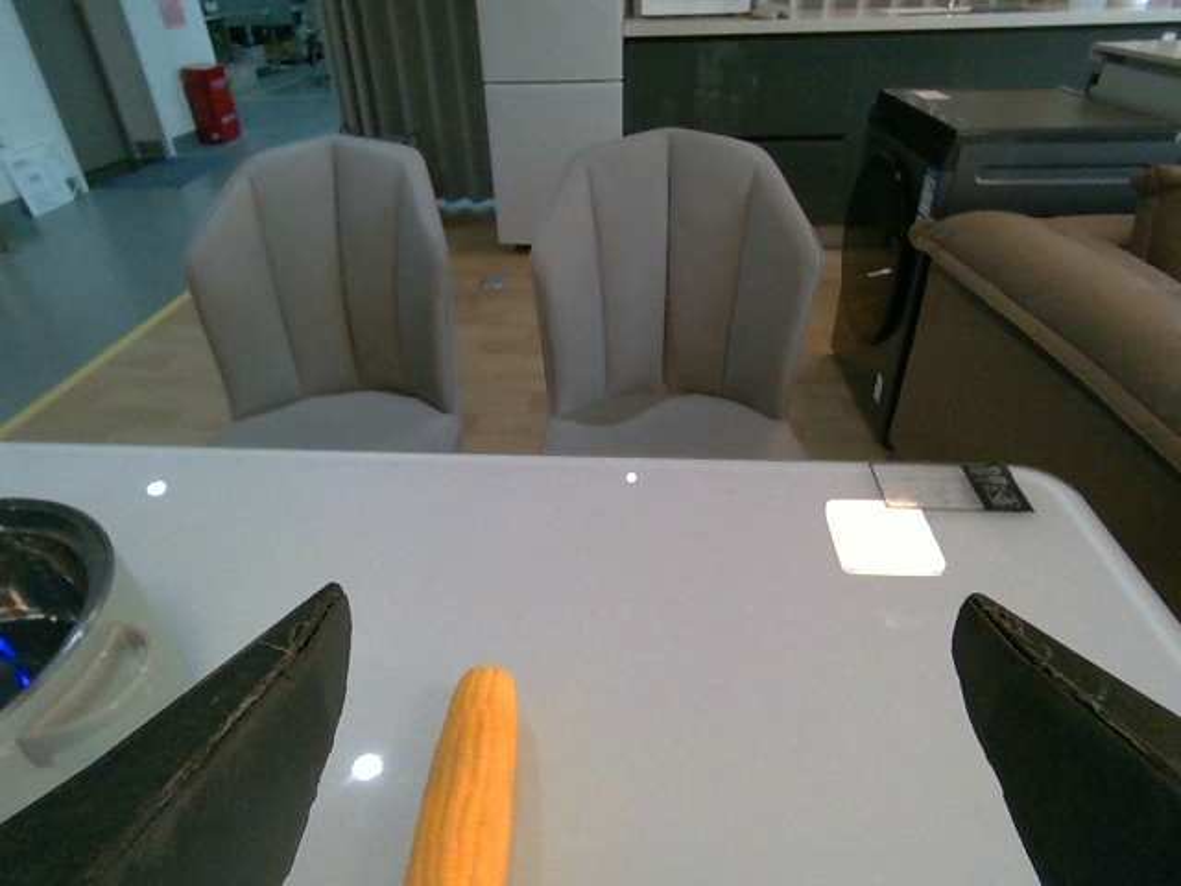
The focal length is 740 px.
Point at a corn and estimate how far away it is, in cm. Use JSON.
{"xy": [462, 848], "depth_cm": 35.5}
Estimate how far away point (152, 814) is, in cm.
6.2
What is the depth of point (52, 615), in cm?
48.5
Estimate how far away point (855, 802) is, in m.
0.437
